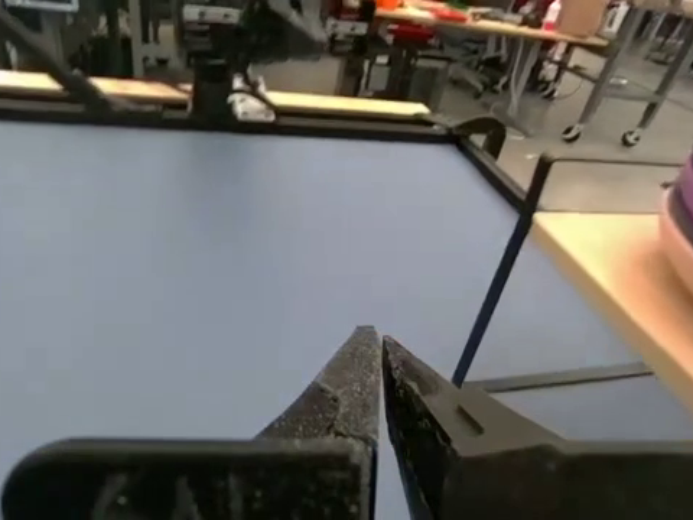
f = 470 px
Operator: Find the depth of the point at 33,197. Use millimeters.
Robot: 423
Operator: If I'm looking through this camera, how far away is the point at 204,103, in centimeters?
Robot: 59.1
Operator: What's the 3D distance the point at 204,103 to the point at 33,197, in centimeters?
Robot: 24.5
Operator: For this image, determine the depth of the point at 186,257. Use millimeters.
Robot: 395
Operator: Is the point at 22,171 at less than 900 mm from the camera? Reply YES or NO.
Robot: YES
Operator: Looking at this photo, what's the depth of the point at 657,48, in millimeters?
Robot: 3760
